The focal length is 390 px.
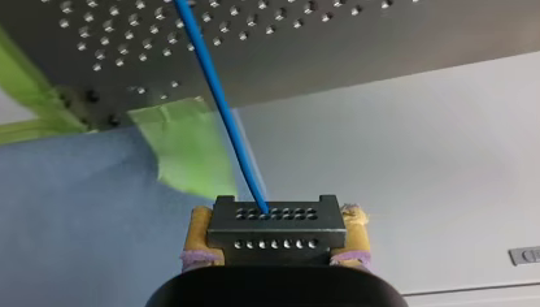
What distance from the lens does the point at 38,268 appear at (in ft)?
1.87

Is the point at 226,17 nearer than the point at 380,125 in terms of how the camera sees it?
Yes

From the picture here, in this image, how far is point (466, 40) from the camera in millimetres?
289

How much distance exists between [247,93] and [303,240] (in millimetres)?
231

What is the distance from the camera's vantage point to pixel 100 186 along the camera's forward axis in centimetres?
45.4

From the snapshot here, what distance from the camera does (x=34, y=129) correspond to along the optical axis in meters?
0.38

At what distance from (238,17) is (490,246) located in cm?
53.7

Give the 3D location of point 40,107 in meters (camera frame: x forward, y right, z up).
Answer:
(0.351, -0.203, 0.041)

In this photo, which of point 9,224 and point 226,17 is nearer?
point 226,17

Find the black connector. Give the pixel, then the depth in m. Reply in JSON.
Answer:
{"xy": [275, 223], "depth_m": 0.116}

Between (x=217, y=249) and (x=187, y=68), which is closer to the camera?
(x=217, y=249)

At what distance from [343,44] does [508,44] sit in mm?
122

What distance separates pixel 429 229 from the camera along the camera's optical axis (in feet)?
1.78

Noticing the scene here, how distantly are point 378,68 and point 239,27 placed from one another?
113mm

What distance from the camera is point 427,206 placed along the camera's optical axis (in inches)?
19.46

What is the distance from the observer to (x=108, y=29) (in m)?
0.28

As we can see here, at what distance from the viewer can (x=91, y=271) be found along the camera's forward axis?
57.1 cm

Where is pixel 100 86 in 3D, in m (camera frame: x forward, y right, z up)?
(0.327, -0.140, 0.055)
